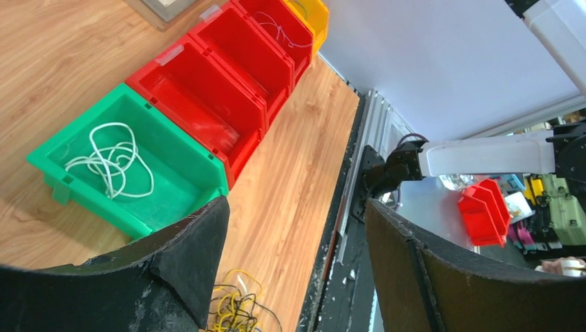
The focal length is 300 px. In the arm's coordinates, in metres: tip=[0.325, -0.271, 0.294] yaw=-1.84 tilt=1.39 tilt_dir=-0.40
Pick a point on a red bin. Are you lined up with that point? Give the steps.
Red bin: at (192, 89)
Going straight down, the gripper lands at: (155, 266)
Error right in the image ≈ -0.003 m
Error up in the image ≈ 0.255 m
Image right, in the arm's axes = (cos(yaw), sin(yaw)) = (cos(-1.84), sin(-1.84)) = (-0.266, -0.964)
Image up, in the arm's axes = (-sin(yaw), cos(yaw)) = (0.964, -0.266)
Move = error right * image right + error up * image up = -0.003 * (-0.266, -0.964) + 0.255 * (0.964, -0.266) = (0.247, -0.065) m
Target = tip + move = (0.325, -0.271) + (0.247, -0.065) = (0.572, -0.336) m
Length of the move = sqrt(0.247^2 + (-0.065)^2) = 0.255 m
Lined up (within 0.02 m)? 0.255 >= 0.02, so no
